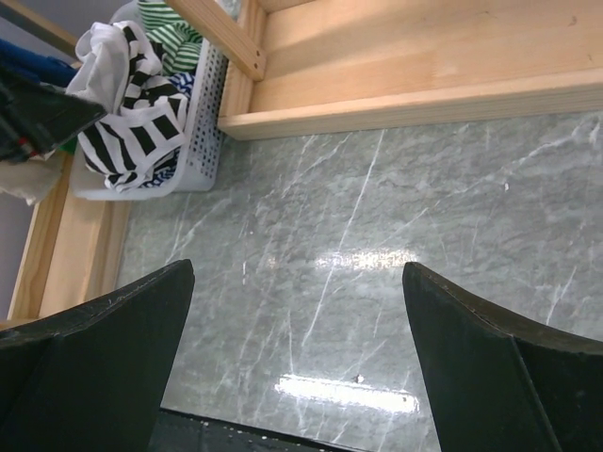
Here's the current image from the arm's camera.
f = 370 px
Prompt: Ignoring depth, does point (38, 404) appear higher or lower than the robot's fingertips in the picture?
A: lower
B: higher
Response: A

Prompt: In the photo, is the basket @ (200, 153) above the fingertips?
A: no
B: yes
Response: B

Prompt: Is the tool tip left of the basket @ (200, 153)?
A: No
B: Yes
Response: A

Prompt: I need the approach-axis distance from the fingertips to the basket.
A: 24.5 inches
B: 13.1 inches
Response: B

